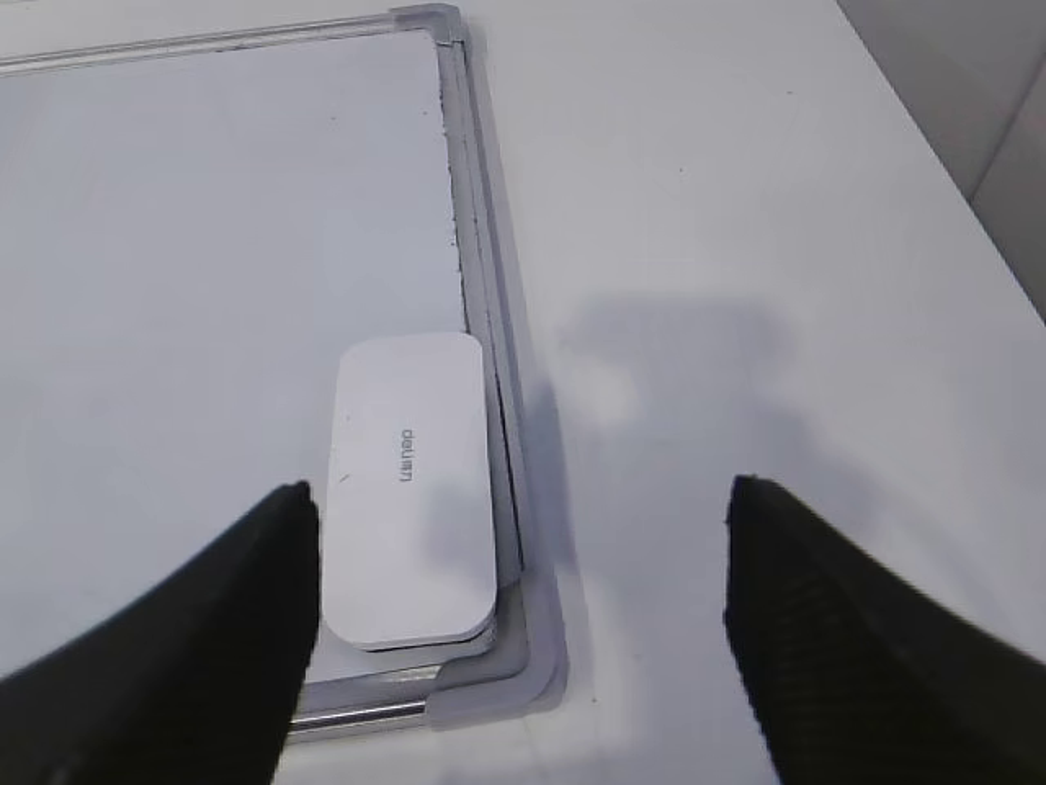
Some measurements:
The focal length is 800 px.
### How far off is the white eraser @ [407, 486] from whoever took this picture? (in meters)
The depth is 0.298 m.

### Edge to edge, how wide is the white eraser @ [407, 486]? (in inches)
2.4 in

